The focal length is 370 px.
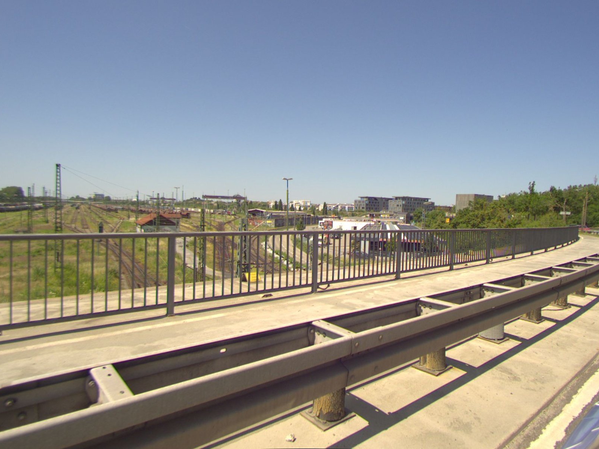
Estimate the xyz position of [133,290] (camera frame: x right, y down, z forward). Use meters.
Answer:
(-19.13, 7.38, 43.66)

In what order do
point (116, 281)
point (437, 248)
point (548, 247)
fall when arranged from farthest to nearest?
point (116, 281)
point (548, 247)
point (437, 248)

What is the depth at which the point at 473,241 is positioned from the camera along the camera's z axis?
9.92 m

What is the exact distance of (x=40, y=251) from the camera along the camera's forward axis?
6851cm

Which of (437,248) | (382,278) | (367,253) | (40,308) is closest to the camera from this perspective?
(367,253)

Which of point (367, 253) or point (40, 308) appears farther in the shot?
point (40, 308)

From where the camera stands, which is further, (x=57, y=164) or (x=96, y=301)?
(x=57, y=164)

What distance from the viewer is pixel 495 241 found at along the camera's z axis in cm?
1099

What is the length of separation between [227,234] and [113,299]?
117ft

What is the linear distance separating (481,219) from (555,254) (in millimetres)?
66860

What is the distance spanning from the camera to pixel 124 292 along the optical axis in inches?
1503

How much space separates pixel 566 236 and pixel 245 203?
4950cm

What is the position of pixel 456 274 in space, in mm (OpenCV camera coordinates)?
(3528, 1088, 8263)

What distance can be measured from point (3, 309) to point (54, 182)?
2118 cm

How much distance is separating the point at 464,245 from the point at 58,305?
3384 centimetres

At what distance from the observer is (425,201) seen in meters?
30.5

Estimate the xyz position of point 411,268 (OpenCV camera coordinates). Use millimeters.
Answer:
(2663, 1005, 8758)

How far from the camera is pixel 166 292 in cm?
4289

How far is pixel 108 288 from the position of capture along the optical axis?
41050mm

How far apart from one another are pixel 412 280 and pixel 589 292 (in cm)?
332

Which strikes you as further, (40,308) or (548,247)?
(40,308)

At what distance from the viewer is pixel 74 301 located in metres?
32.8

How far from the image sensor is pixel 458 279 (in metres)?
7.74
